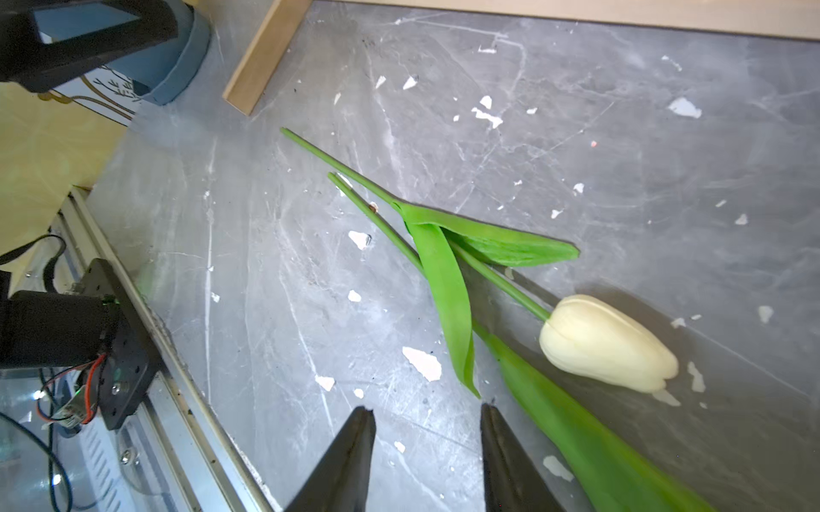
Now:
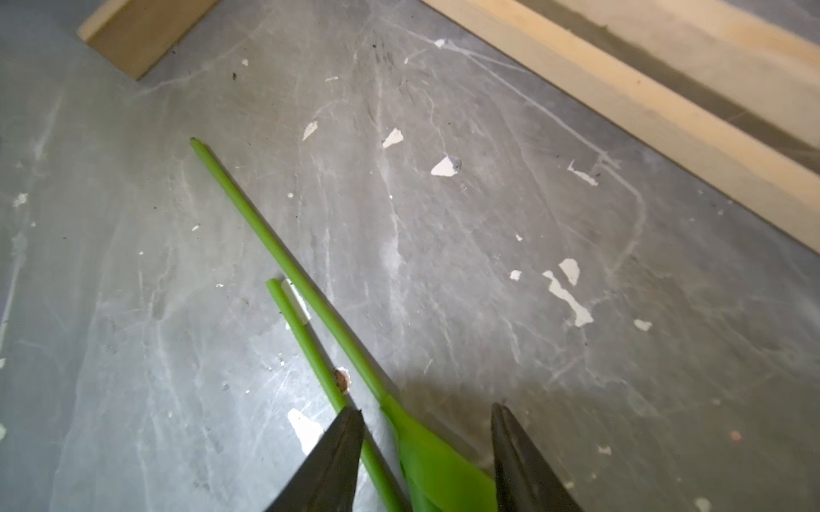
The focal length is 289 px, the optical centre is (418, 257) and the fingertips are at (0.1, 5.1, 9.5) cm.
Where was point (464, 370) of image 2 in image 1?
[435, 176]
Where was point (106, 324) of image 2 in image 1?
[255, 231]
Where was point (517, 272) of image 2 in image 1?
[457, 116]
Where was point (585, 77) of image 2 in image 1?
out of view
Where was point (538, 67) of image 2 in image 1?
[453, 6]
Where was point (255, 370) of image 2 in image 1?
[329, 222]
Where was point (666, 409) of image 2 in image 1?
[551, 148]
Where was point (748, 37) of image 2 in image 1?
out of view
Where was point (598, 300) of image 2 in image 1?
[504, 110]
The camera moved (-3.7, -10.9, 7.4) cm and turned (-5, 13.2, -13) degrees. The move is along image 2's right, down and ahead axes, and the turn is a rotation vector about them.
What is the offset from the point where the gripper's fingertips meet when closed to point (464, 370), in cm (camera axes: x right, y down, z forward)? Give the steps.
Match in image 1: (435, 176)
Lens distortion: small
Without the rotation = (435, 176) rotated by (5, -13.2, 13) degrees = (390, 146)
Parallax in y = 146 − 370 = -224 px
Pixels from centre = 146 − 257 = -111 px
Depth = (focal length × move down − pixels from centre × move ahead) ÷ parallax = (289 × (-10.9) − (-111) × 7.4) ÷ (-224) = (-3150.1 − (-821.4)) ÷ (-224) = -2328.7 ÷ (-224) = 10.4 cm
Right of the camera ≈ 1.6 cm
Down from the camera ≈ 3.8 cm
From the fingertips = (right, down, depth) − fingertips = (1.6, 3.8, 10.4) − (0.1, 5.1, 9.5) = (1.5, -1.3, 0.9) cm
Between the fingers? maybe
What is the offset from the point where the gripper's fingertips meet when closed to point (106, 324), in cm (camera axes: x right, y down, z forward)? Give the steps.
Match in image 1: (255, 231)
Lens distortion: small
Without the rotation = (255, 231) rotated by (5, -13.2, 13) degrees = (164, 146)
Parallax in y = 146 − 324 = -178 px
Pixels from centre = 146 − 257 = -111 px
Depth = (focal length × move down − pixels from centre × move ahead) ÷ parallax = (289 × (-10.9) − (-111) × 7.4) ÷ (-178) = (-3150.1 − (-821.4)) ÷ (-178) = -2328.7 ÷ (-178) = 13.1 cm
Right of the camera ≈ -14.2 cm
Down from the camera ≈ 2.8 cm
From the fingertips = (right, down, depth) − fingertips = (-14.2, 2.8, 13.1) − (0.1, 5.1, 9.5) = (-14.3, -2.3, 3.6) cm
Between the fingers? no
